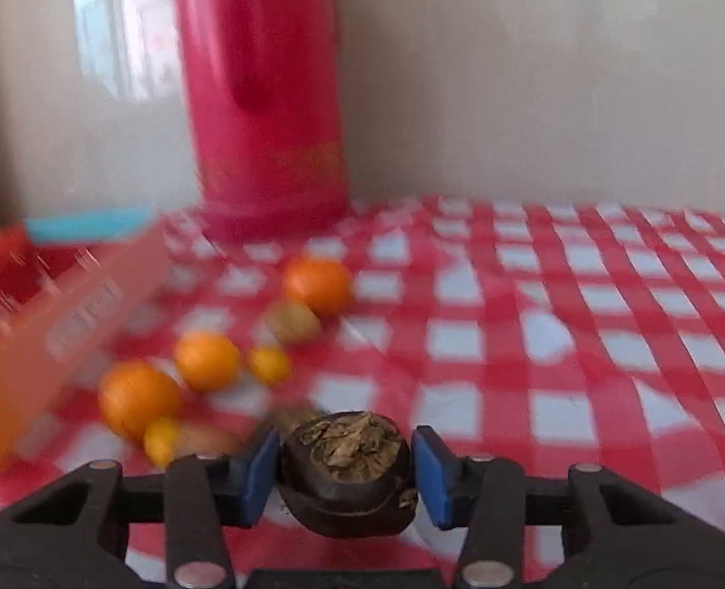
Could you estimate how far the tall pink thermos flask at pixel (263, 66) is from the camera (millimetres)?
Approximately 344 millimetres.
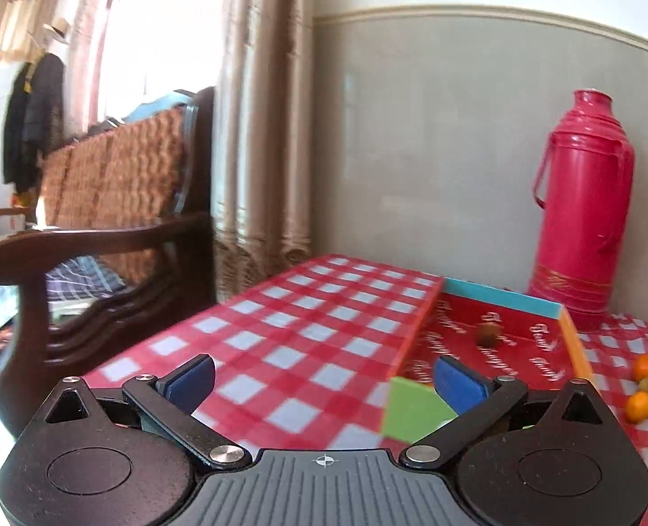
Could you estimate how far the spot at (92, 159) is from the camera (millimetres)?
Approximately 968 millimetres.
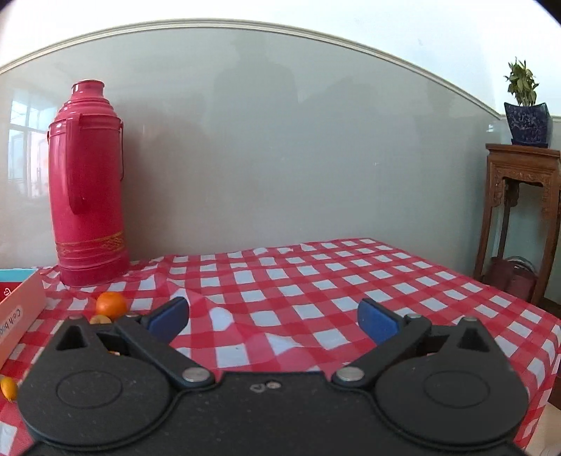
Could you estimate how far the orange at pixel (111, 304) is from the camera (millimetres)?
Approximately 251 millimetres.
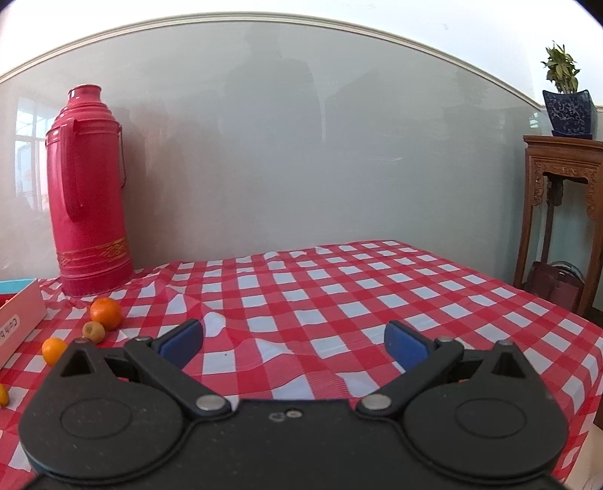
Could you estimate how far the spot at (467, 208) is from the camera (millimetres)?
Approximately 702 millimetres.
